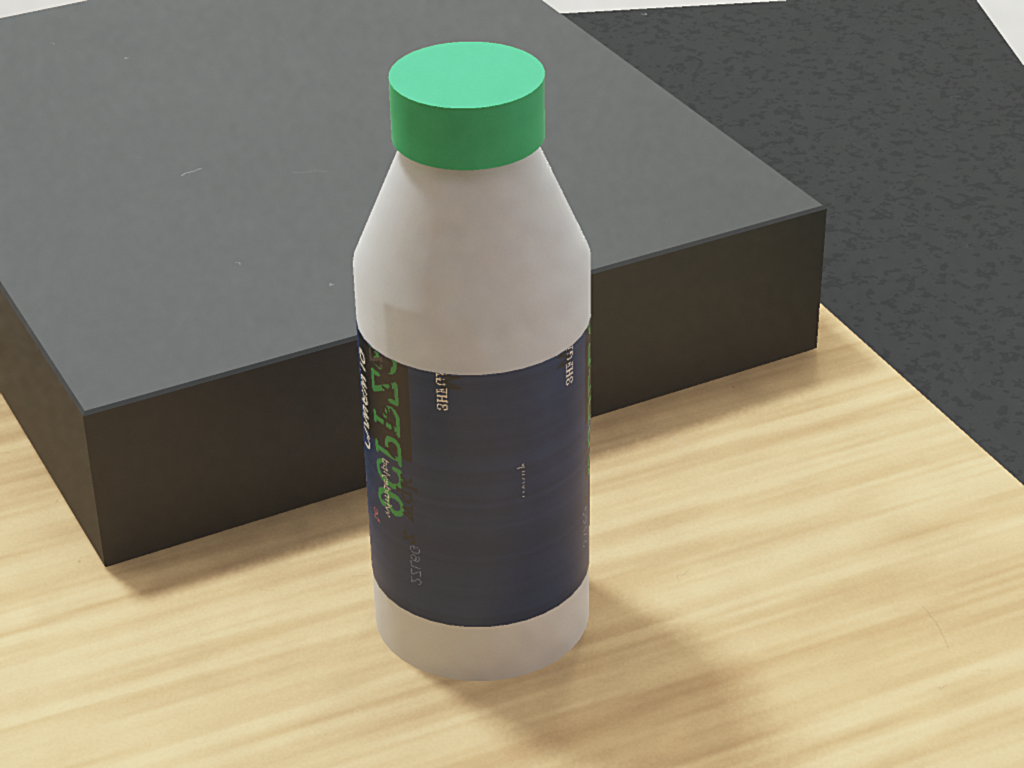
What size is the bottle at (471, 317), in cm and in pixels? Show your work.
True span ≈ 13.7 cm
Edges: (471, 42), (471, 680)
Span in pixels = 680 − 42 = 638 px
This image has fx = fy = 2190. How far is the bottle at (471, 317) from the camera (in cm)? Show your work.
Depth = focal length × true span / span in pixels = 2190 × 13.7 / 638 = 47.0 cm
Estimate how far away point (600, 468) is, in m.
0.54
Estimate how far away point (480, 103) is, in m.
0.41
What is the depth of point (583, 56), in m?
0.64
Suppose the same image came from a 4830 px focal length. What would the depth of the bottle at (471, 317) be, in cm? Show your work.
Depth = focal length × true span / span in pixels = 4830 × 13.7 / 638 = 103.7 cm
